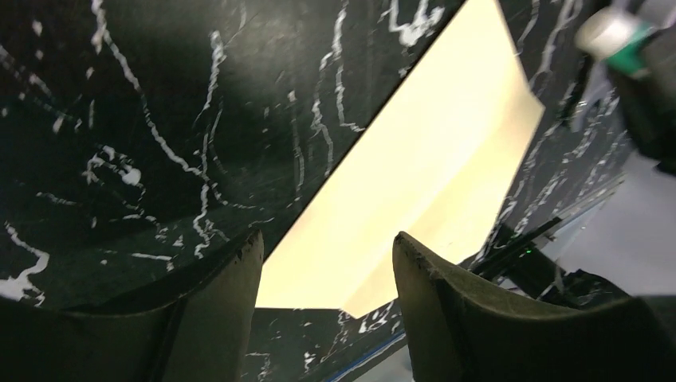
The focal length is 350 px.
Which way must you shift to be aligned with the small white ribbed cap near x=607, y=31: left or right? right
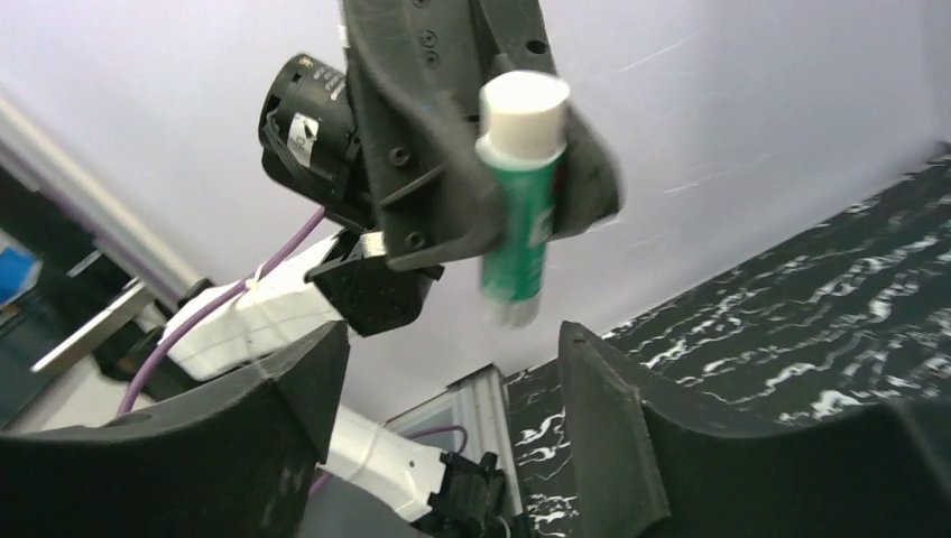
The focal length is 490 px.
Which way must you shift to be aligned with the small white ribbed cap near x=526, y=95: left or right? right
